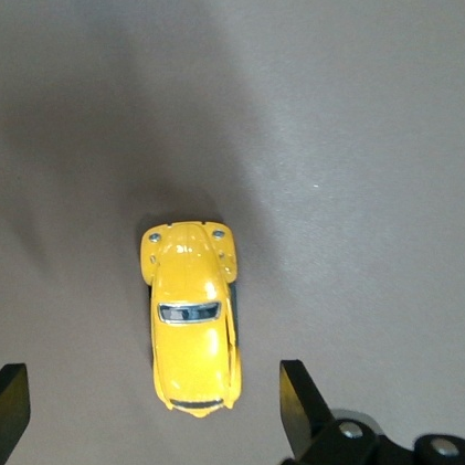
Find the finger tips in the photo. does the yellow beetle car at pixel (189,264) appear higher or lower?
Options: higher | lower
higher
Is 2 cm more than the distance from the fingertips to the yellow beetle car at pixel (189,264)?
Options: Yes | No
No
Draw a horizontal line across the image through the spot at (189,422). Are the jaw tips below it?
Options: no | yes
no
